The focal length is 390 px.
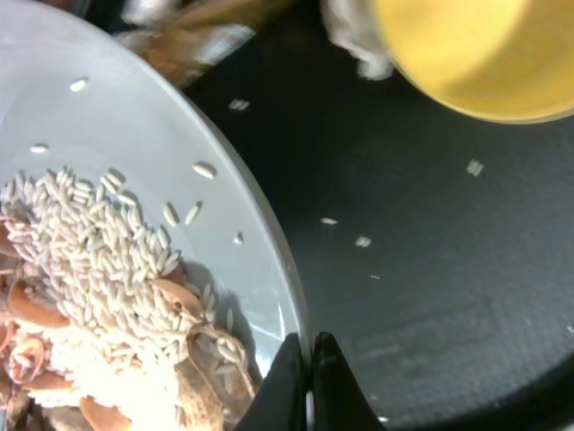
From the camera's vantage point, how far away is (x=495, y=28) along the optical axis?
0.618ft

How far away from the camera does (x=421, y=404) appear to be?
0.760 ft

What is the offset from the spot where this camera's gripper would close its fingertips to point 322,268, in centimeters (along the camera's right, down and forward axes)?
(1.5, -0.2, 13.5)

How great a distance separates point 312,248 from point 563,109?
0.464ft

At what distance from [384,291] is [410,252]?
0.091ft

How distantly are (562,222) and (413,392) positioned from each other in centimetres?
13.1

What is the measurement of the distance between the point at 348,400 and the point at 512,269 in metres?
0.188

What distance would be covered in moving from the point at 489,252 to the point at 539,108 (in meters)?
0.083

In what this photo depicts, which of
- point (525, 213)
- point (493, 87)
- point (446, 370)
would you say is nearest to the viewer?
point (493, 87)

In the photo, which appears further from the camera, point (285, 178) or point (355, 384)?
point (285, 178)

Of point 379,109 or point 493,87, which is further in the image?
point 379,109

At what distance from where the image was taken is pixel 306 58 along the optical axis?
0.701 ft

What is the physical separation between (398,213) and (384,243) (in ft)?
0.062

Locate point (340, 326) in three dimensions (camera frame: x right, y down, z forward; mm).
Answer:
(32, 67, 232)

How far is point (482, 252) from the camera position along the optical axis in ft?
0.692

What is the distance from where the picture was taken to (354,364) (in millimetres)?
234

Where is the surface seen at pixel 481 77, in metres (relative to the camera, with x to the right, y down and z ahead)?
(0.097, -0.069, 0.187)

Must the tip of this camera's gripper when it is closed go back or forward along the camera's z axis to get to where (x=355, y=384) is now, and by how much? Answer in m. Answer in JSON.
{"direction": "back", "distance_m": 0.028}

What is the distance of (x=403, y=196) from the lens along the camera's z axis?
0.215 meters

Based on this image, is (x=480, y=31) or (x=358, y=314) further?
(x=358, y=314)

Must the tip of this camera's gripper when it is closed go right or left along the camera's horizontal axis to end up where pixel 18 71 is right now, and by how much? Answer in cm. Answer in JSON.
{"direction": "left", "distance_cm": 8.8}

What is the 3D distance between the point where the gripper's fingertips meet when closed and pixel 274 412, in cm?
3.6

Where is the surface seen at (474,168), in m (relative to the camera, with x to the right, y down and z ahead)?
(0.103, -0.026, 0.206)

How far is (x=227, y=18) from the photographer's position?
209mm

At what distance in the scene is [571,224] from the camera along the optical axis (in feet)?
0.653

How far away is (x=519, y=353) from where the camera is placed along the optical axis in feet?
0.706

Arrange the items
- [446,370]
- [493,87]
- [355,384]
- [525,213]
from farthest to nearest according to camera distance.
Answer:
1. [446,370]
2. [525,213]
3. [493,87]
4. [355,384]
